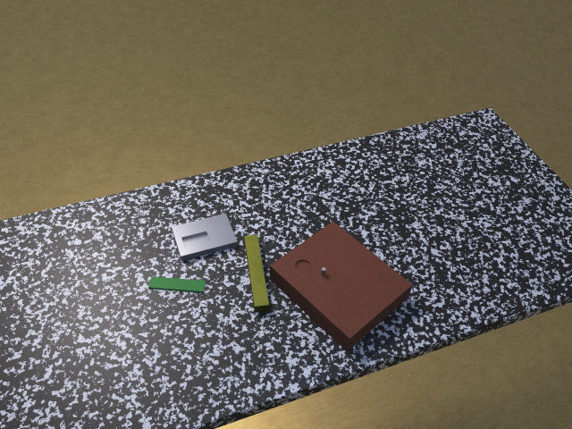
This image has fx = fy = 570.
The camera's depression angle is 48 degrees.
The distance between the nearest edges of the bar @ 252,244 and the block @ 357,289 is 11 mm.
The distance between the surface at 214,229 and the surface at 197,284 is 129 mm.
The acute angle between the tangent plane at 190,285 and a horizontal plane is 1 degree.
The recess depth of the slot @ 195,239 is 7 mm.
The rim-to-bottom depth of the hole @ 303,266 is 4 mm.
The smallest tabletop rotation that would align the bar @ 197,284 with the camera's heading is 88 degrees.
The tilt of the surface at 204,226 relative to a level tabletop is 0 degrees.
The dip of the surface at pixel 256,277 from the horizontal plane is 0 degrees.
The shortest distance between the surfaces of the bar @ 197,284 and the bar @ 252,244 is 82 mm.
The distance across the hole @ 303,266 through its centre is 30 mm.
